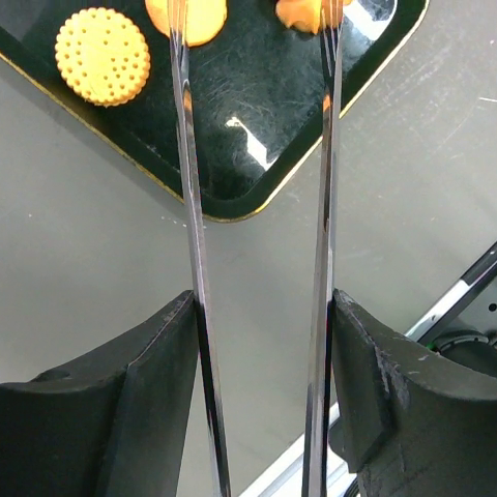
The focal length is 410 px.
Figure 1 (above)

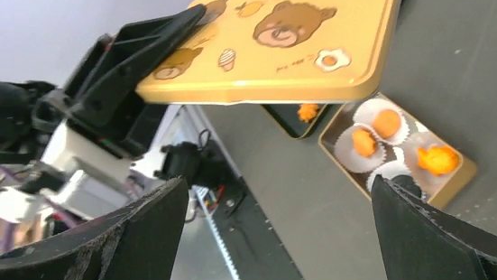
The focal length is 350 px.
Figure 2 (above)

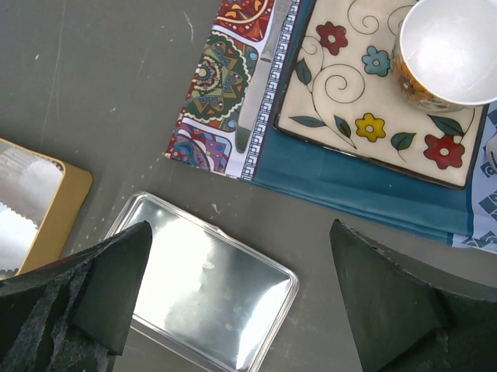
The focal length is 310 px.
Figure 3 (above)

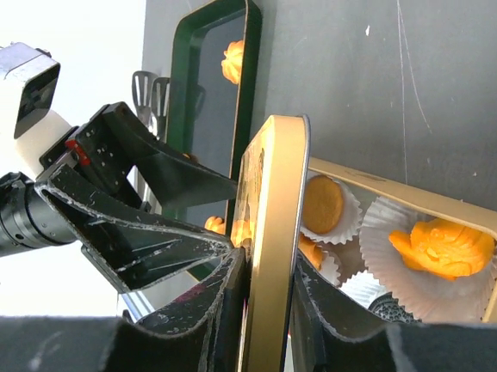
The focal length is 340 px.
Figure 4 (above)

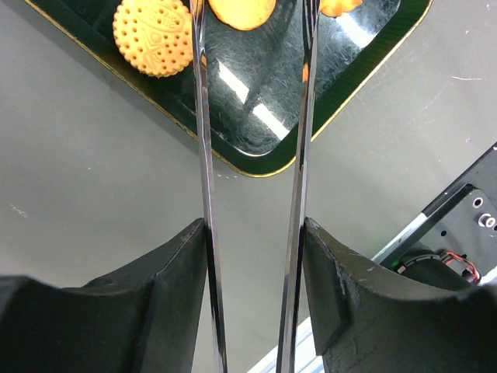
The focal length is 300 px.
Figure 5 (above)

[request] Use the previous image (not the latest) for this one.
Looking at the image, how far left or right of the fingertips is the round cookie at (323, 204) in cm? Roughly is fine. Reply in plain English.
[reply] I'd say 4 centimeters to the right.
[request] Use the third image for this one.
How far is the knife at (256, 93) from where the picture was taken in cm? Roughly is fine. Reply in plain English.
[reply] Maybe 34 centimeters.
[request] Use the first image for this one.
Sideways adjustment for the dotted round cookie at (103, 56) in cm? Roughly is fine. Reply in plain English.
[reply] Roughly 9 centimeters to the left for the dotted round cookie at (103, 56).
